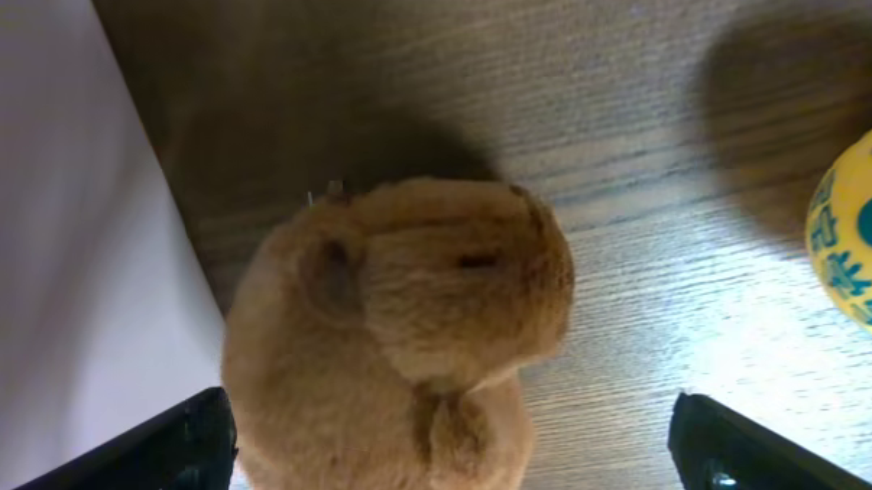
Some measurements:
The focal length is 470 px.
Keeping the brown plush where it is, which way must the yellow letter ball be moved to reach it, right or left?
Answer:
left
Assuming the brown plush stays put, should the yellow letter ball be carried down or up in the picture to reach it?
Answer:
down
